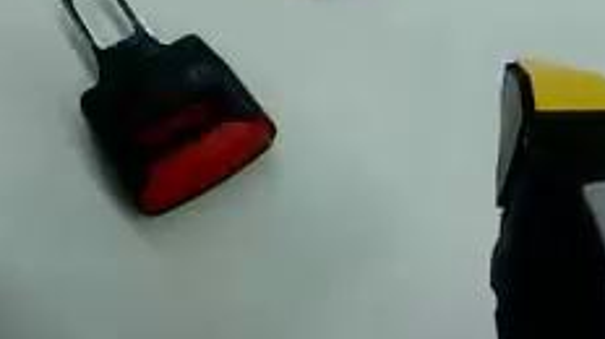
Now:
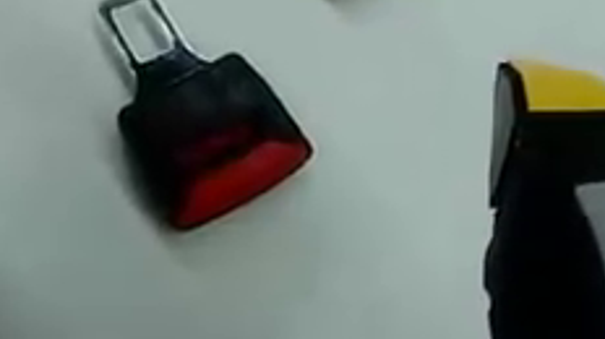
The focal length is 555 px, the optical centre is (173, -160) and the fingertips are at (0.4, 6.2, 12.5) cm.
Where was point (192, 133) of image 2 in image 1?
[153, 115]
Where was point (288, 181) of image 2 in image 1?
[255, 162]
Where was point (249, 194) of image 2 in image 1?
[216, 177]
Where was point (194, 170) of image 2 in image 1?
[157, 153]
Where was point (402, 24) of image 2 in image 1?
[367, 0]
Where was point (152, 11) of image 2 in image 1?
out of view
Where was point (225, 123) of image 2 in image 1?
[185, 105]
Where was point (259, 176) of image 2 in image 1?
[224, 157]
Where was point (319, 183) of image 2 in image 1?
[287, 164]
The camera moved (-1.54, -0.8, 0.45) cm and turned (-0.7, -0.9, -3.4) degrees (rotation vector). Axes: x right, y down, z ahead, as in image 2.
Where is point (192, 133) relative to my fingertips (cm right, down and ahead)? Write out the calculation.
In image 1: (153, 115)
Lens distortion: too large to triangulate
Depth by eye ≈ 15.6 cm
Right of the camera ≈ 0.6 cm
Down from the camera ≈ 9.2 cm
From the fingertips = (right, down, depth) − fingertips = (0.6, 9.2, 15.6) − (0.4, 6.2, 12.5) = (0.2, 3.0, 3.1) cm
Between the fingers? no
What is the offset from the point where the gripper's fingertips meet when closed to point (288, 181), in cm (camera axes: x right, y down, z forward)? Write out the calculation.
In image 1: (255, 162)
Lens distortion: too large to triangulate
Depth by eye ≈ 16.7 cm
Right of the camera ≈ 4.1 cm
Down from the camera ≈ 12.1 cm
From the fingertips = (right, down, depth) − fingertips = (4.1, 12.1, 16.7) − (0.4, 6.2, 12.5) = (3.7, 5.9, 4.2) cm
Between the fingers? no
